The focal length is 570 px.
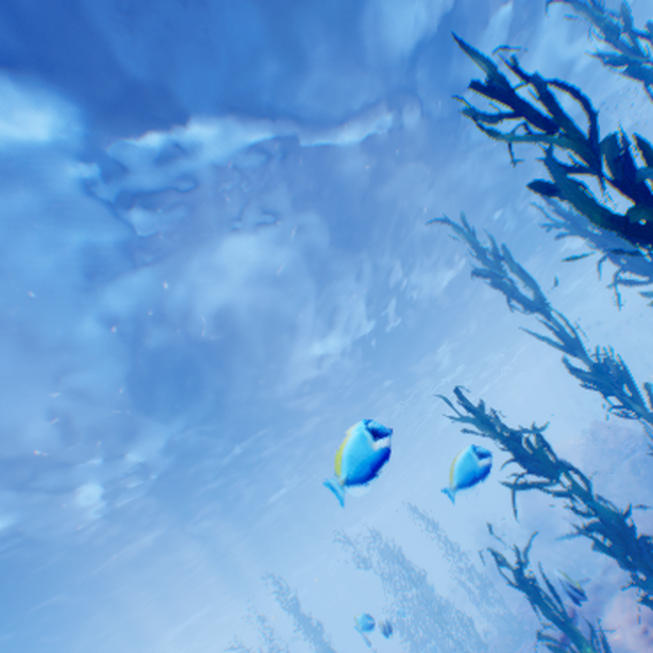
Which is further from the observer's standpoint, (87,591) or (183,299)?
(87,591)

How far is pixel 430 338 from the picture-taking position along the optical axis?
27373 millimetres

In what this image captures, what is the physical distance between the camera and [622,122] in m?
23.0

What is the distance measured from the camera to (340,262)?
16949 millimetres

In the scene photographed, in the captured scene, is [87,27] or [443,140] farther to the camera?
[443,140]

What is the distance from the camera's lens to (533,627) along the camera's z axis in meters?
18.0

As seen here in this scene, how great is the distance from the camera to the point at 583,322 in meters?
55.6

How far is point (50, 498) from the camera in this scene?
16.3m

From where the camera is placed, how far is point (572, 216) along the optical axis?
9370mm

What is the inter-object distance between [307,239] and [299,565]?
43.0 meters

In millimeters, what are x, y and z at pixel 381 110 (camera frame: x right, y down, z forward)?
(1348, -4759, 13369)

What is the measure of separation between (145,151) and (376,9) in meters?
4.98

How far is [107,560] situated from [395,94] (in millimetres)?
18941

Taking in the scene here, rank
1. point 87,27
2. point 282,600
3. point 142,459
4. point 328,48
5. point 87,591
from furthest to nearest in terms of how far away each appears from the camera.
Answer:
1. point 282,600
2. point 87,591
3. point 142,459
4. point 328,48
5. point 87,27

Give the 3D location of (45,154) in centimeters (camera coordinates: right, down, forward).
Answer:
(-403, -244, 951)

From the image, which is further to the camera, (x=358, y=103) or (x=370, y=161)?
(x=370, y=161)

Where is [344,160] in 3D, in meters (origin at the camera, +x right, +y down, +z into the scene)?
(0.53, -3.77, 13.79)

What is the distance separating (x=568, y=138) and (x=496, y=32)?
1178cm

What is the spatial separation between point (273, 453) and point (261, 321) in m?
10.1

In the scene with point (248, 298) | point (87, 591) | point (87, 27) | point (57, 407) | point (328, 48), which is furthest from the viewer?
point (87, 591)

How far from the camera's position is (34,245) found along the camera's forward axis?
34.4 ft

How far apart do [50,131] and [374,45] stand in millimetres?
6181

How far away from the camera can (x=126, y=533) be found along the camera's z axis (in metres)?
21.1
